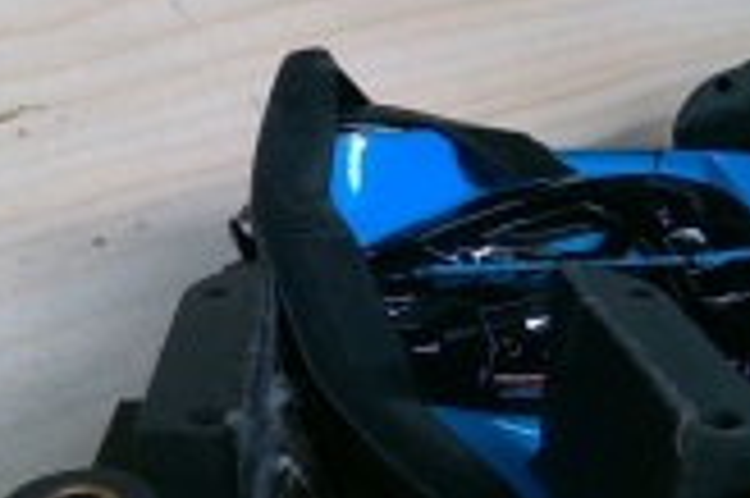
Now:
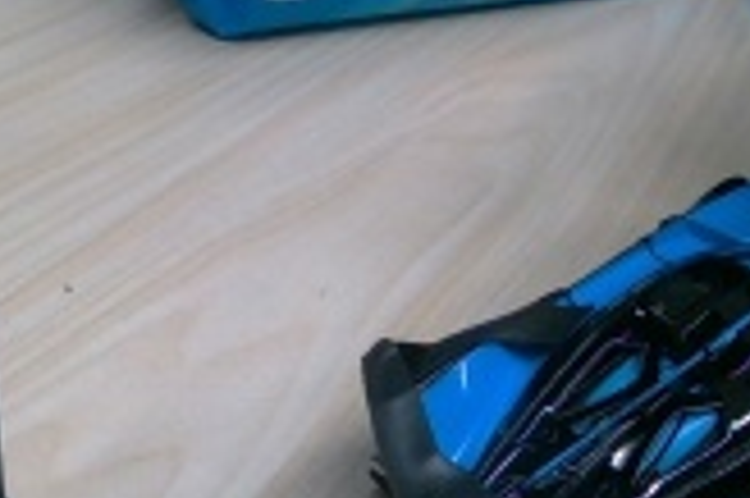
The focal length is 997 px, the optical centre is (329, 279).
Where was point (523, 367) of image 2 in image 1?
moved
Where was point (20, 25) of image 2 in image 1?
out of view
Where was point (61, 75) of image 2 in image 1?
out of view
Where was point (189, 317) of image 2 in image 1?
out of view
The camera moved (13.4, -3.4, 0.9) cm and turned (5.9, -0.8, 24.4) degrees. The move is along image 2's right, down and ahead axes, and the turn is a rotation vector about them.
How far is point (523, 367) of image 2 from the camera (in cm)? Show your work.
Same point in image 1: it moved, so can't triangulate
Estimated depth ≈ 17.0 cm
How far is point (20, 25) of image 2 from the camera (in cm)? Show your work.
Same point in image 1: out of view, so can't triangulate
Estimated depth ≈ 28.8 cm
